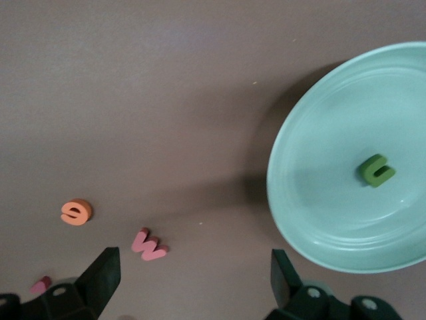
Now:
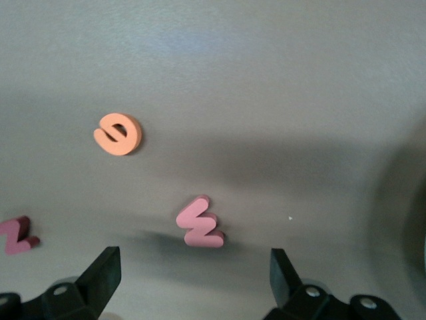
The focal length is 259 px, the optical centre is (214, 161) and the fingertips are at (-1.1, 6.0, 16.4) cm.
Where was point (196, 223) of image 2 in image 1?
[144, 247]
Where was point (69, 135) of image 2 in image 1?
[46, 223]
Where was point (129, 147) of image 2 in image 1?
[85, 218]
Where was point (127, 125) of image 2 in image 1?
[78, 207]
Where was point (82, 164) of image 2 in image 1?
[62, 236]
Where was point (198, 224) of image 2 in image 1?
[146, 246]
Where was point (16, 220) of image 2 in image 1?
[41, 280]
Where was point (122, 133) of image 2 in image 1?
[77, 212]
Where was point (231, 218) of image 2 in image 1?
[167, 234]
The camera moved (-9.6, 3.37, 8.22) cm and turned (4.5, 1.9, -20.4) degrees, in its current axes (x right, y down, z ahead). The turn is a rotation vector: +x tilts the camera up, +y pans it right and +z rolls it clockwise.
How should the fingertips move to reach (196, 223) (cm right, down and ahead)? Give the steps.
Match in image 1: (144, 247)
Lens distortion: small
With the camera's turn undone = (144, 247) rotated by (-4.5, -1.9, 20.4) degrees = (103, 238)
Shift in x = 103 - 196 = -93 px
Pixels from centre = 103 - 214 = -111 px
Depth = (focal length * move right - pixels from centre * move ahead) / shift = (259 * (-9.6) - (-111) * 8.22) / (-93) = (-2486.4 - (-912.42)) / (-93) = -1573.98 / (-93) = 16.9 cm
Right of the camera = (x - centre x) * depth / focal length = (196 - 214) * 16.9 / 259 = -1.2 cm
Down from the camera = (y - centre y) * depth / focal length = (223 - 161) * 16.9 / 259 = 4.0 cm
Offset = (right, down, depth) - fingertips = (-1.2, 4.0, 16.9) - (-1.1, 6.0, 16.4) = (-0.1, -2.0, 0.5) cm
If I closed now, would that point be between the fingertips? maybe
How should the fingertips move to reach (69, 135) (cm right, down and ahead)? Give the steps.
Match in image 1: (46, 223)
Lens distortion: too large to triangulate
Depth ~ 16.5 cm
Right of the camera ~ -9.4 cm
Down from the camera ~ -1.7 cm
Offset = (right, down, depth) - fingertips = (-9.4, -1.7, 16.5) - (-1.1, 6.0, 16.4) = (-8.3, -7.7, 0.1) cm
If I closed now, would that point be between the fingertips? no
